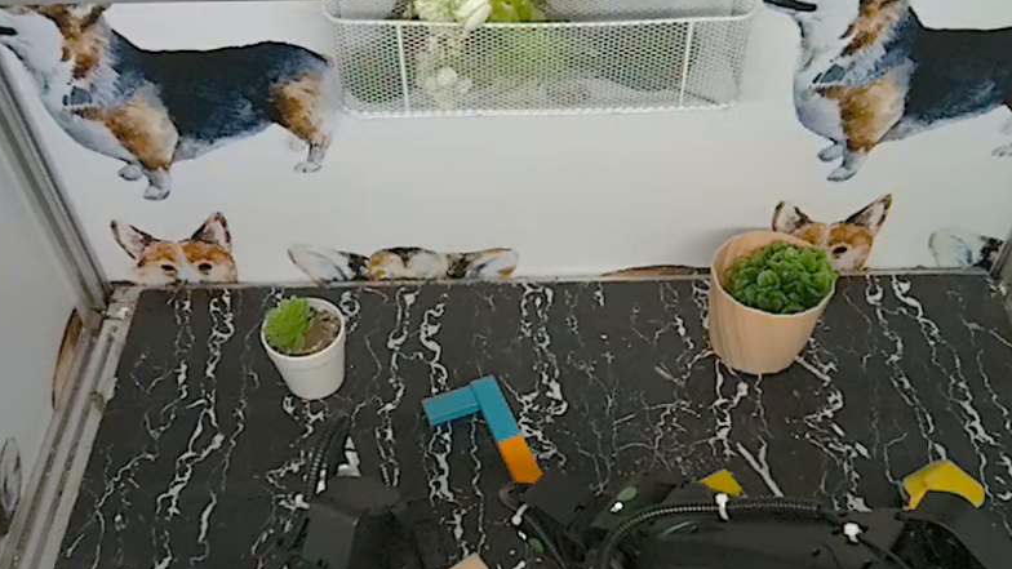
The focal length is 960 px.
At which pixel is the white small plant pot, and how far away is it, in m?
(306, 338), 1.069 m
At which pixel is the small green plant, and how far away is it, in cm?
(288, 329), 106.0 cm
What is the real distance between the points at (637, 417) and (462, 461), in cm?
20.7
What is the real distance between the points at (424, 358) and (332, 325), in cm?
12.6
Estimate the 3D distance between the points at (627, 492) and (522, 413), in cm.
40.9
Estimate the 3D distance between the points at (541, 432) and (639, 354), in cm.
17.2
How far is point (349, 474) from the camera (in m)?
0.831
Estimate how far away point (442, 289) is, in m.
1.253
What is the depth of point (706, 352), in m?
1.172
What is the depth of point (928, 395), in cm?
112.8
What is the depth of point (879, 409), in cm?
111.5
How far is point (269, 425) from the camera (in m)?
1.101
